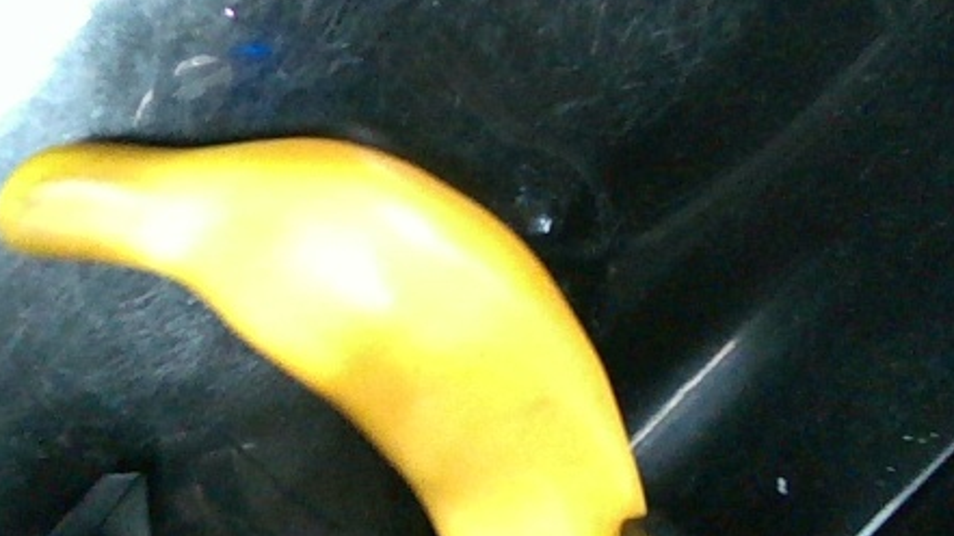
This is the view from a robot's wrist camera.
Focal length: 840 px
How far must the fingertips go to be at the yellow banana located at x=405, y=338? About 0.05m
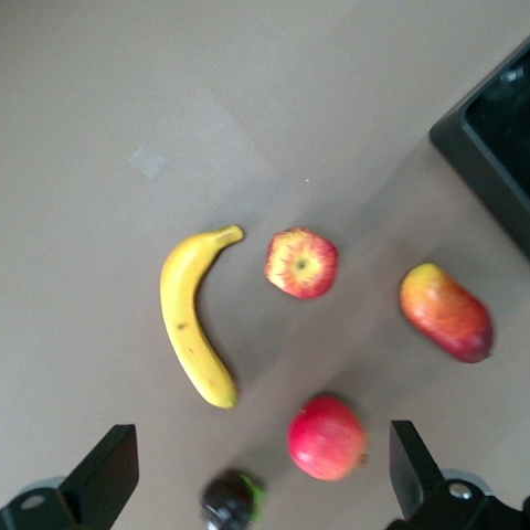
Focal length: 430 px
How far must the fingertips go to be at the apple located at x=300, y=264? About 0.24m
